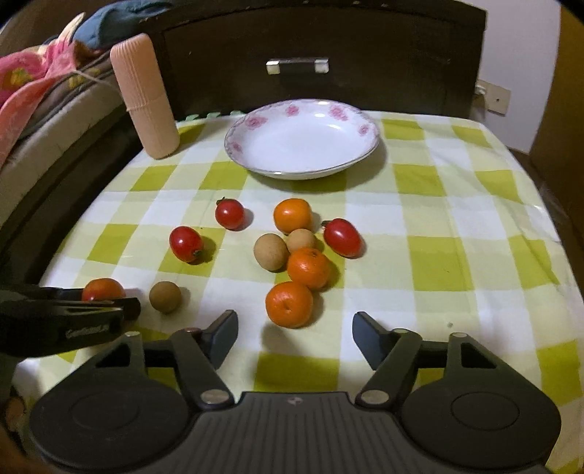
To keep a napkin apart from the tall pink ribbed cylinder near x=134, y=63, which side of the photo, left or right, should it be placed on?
right

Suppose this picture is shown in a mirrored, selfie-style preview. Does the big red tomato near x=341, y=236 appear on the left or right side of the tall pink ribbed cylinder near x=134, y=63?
left

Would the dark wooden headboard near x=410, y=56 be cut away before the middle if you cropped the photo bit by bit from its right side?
yes

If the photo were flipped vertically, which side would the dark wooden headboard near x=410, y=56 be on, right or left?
right

